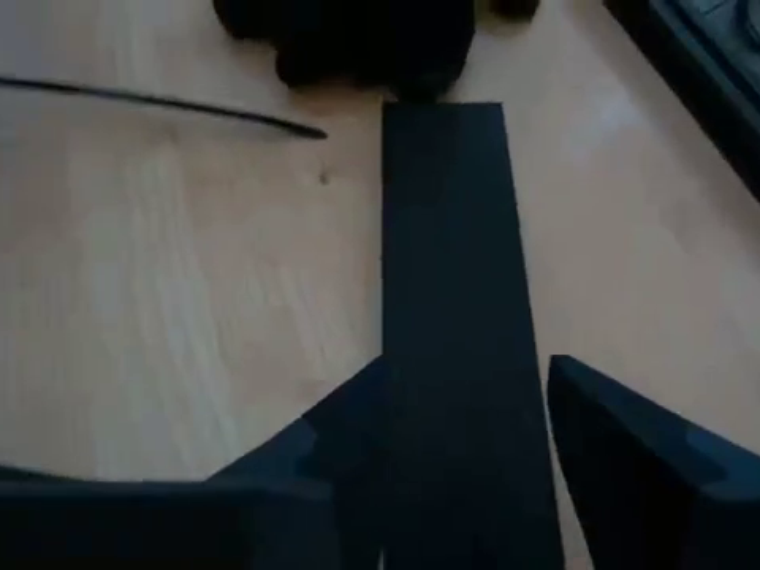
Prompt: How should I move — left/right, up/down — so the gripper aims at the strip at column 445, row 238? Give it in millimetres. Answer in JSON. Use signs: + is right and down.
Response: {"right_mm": -4, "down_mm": -5}

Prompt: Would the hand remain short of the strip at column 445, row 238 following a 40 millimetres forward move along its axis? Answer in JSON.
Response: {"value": true}

